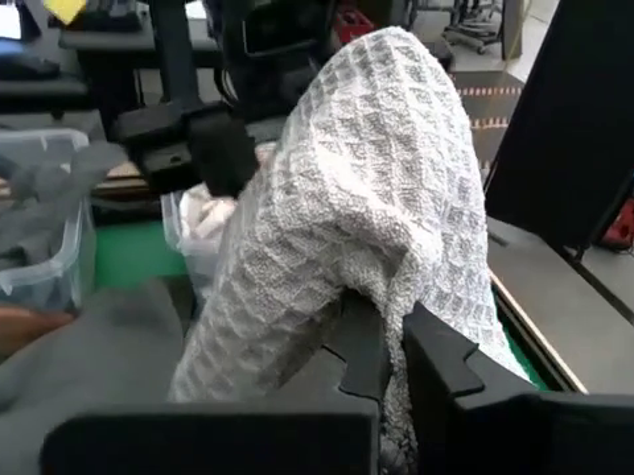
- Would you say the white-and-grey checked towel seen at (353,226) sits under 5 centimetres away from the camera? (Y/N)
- N.
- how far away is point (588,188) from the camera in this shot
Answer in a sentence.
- Along the camera's viewing axis, point (588,188) is 179.1 centimetres out.
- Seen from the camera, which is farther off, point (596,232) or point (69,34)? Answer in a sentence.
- Of point (596,232) and point (69,34), the one with the larger depth is point (596,232).
